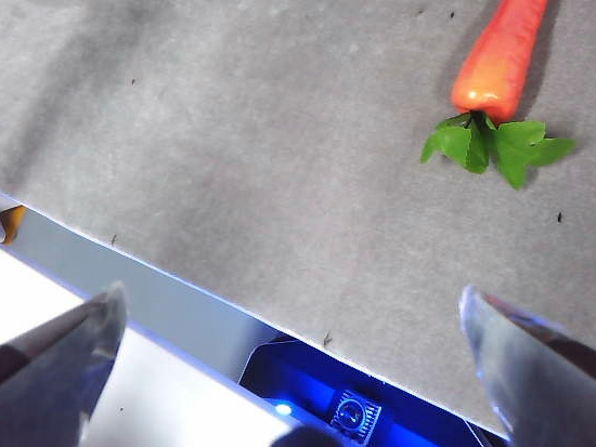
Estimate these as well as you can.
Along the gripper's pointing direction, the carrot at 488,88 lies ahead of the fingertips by 18.6 centimeters.
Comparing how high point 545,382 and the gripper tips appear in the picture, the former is lower.
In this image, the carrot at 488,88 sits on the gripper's right.
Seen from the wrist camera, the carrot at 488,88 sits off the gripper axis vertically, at 3.2 centimeters up.
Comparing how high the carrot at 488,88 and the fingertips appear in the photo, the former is higher.
